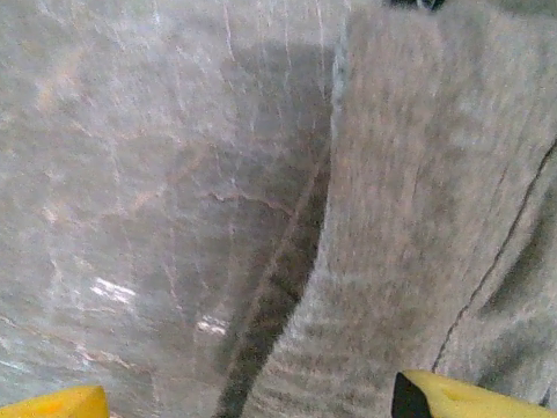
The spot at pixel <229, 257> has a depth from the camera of 0.161 m.
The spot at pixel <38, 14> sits 0.139 m from the camera.
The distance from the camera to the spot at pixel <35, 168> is 0.151 m.
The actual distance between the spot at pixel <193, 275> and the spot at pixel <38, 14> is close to 0.099 m.
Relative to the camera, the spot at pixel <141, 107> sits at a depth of 0.147 m.
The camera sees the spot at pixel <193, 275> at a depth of 0.163 m.
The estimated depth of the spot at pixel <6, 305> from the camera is 0.165 m.
